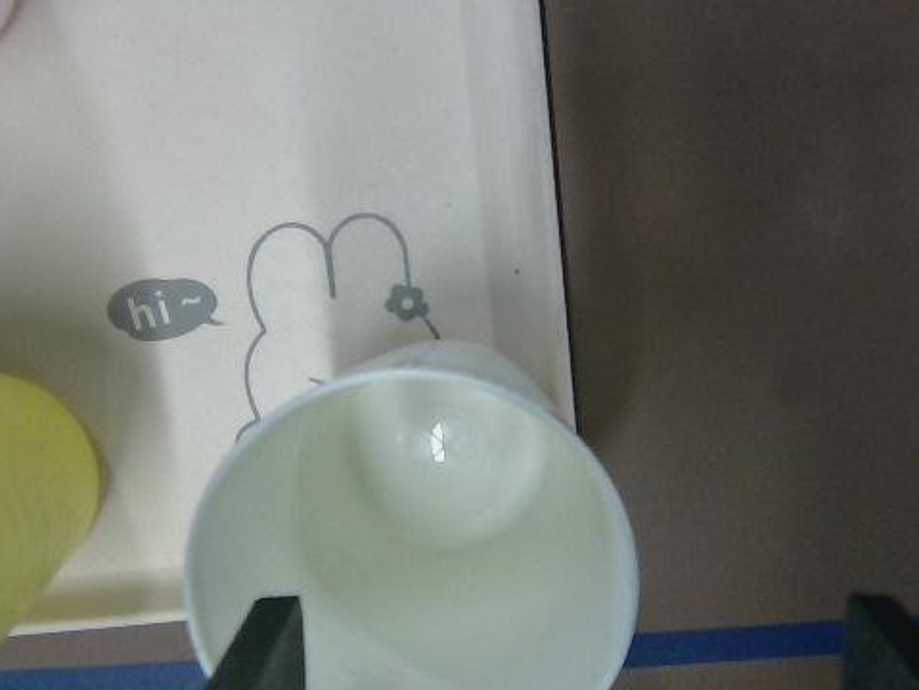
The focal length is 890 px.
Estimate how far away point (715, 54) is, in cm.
22.1
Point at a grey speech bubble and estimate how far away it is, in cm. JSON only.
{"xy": [161, 309], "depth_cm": 22.9}
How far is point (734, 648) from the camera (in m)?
0.243
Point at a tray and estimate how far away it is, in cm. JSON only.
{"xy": [378, 62], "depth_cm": 22.0}
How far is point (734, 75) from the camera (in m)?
0.222
